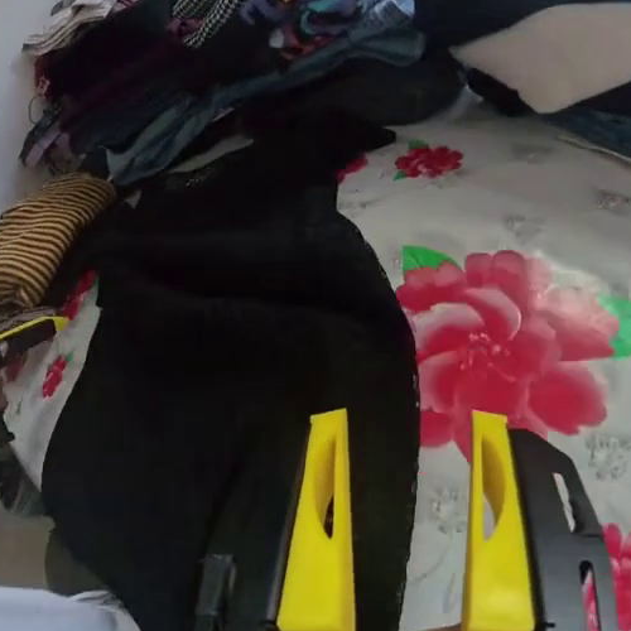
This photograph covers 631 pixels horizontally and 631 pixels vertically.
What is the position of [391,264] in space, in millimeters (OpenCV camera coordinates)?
(82, -58, 393)

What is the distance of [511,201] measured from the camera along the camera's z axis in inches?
15.19

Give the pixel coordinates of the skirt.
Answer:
(222,336)

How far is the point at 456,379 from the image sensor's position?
28.9cm

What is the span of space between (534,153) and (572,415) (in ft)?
1.250

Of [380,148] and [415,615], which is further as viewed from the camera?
[380,148]

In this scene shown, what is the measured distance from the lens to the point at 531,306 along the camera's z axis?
299mm

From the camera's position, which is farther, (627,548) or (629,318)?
(629,318)

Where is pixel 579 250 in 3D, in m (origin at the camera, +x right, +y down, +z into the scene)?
(0.269, -0.087, 0.314)

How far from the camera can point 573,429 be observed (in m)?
0.222

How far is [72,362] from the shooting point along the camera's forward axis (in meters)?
0.597

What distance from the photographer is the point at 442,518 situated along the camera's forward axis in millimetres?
227

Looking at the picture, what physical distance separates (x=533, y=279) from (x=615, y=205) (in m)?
0.175

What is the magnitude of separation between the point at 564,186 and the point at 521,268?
0.161 m

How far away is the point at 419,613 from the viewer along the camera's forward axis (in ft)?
0.624

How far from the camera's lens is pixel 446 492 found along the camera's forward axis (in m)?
0.238

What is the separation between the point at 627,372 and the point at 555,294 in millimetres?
102
